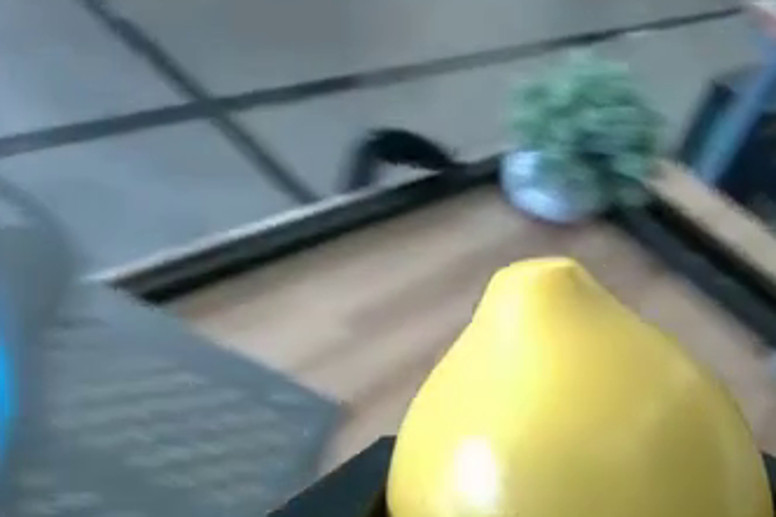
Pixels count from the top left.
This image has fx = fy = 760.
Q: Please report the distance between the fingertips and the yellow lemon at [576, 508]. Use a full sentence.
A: The distance from the fingertips to the yellow lemon at [576, 508] is 4.1 cm.
